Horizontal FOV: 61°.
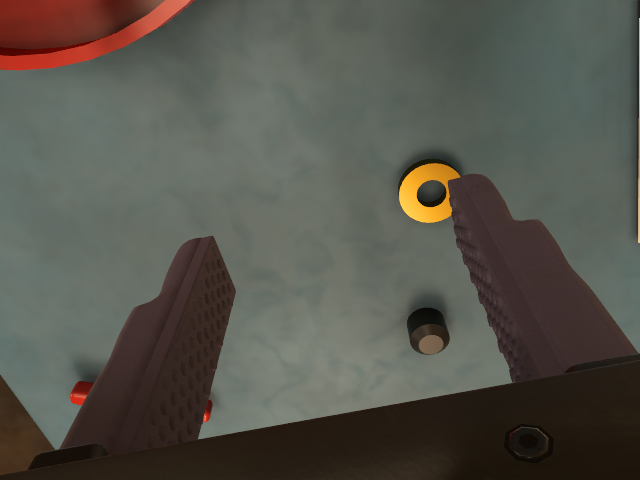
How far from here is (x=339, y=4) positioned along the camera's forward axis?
0.280 metres

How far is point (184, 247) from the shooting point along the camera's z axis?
0.487 ft

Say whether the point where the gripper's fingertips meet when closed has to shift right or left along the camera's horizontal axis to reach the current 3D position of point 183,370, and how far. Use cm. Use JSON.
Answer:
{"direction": "left", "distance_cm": 3.3}

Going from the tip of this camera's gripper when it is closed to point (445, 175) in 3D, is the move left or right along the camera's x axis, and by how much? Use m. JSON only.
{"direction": "right", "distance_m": 0.068}

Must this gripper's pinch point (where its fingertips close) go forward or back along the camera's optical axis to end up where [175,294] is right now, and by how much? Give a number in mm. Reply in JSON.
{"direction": "back", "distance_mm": 25}

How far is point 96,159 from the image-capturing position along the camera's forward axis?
0.323 metres

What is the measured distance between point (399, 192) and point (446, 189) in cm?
2.7

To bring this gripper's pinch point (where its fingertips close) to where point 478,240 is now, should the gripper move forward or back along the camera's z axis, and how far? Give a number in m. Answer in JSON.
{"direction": "back", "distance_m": 0.038}

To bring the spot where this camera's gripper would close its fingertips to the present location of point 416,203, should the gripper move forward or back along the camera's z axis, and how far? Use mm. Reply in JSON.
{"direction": "forward", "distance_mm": 172}

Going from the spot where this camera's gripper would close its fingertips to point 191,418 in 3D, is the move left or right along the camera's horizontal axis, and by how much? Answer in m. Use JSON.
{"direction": "left", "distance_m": 0.031}

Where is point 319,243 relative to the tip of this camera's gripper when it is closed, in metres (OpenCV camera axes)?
(-0.005, 0.003, 0.195)

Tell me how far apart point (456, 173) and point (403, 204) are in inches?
1.38

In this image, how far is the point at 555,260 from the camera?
0.333ft

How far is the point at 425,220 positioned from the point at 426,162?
0.119 feet

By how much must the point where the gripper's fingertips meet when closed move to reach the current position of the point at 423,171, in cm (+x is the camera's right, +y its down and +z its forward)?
(5.5, -3.9, 16.2)

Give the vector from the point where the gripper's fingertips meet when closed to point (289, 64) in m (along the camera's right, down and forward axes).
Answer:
(-0.021, -0.094, 0.142)

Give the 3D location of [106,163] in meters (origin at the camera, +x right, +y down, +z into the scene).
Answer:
(-0.126, -0.045, 0.324)

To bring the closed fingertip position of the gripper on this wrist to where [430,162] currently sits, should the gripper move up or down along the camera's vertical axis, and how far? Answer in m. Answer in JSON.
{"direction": "up", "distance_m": 0.044}

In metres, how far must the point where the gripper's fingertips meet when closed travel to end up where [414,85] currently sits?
0.175

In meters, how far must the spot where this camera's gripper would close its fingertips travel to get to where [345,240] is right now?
0.194
